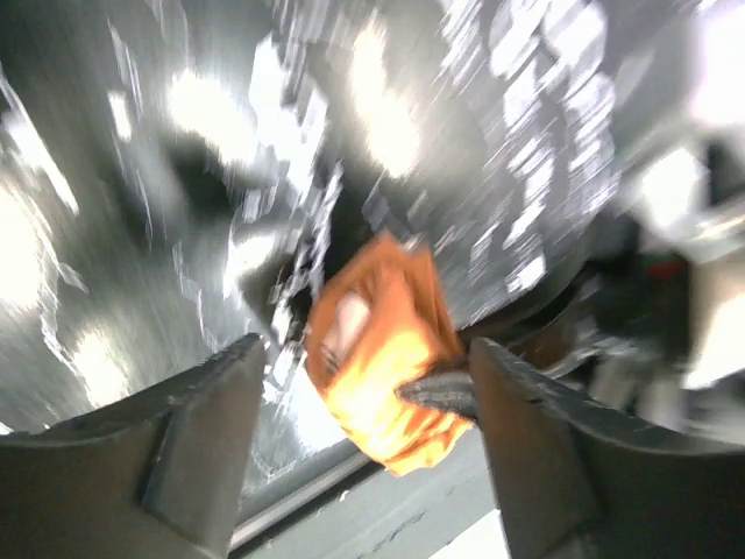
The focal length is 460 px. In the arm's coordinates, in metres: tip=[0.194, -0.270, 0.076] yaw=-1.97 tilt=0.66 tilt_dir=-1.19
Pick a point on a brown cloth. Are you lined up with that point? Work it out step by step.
Brown cloth: at (408, 334)
Where the gripper would land if lowered straight down: (288, 264)
Gap right in the image ≈ 0.027 m
Gap up in the image ≈ -0.013 m
Image right, in the arm's axes = (cos(yaw), sin(yaw)) = (cos(-1.97), sin(-1.97)) = (-0.389, -0.921)
Image up, in the arm's axes = (-sin(yaw), cos(yaw)) = (0.921, -0.389)
Move = gap right × image right + gap up × image up = 0.027 × (-0.389, -0.921) + (-0.013) × (0.921, -0.389) = (-0.022, -0.020) m
New position = tip + move = (0.194, -0.270) + (-0.022, -0.020) = (0.172, -0.290) m
Length of the move = √((-0.022)² + (-0.020)²) = 0.030 m
Lined up (within 0.02 m)? 0.030 ≥ 0.02, so no
